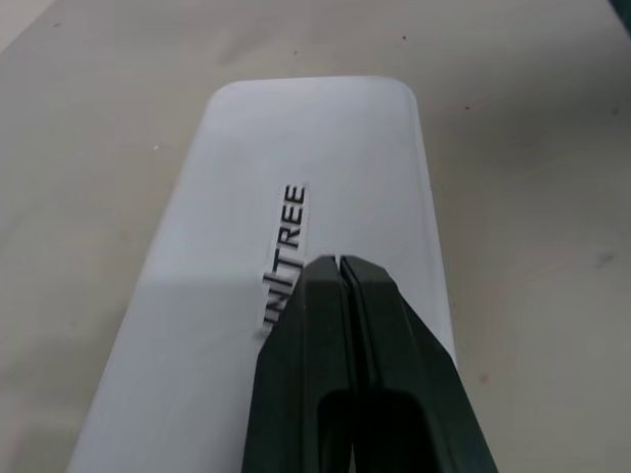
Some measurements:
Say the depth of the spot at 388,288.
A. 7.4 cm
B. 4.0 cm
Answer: A
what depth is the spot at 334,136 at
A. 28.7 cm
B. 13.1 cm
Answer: B
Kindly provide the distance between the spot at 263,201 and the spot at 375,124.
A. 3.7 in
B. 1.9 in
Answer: B
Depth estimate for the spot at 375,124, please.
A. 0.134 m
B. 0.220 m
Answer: A
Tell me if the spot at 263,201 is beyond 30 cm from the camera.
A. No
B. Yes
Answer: A
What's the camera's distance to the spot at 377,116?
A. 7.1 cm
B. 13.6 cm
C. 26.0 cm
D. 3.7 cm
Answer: B
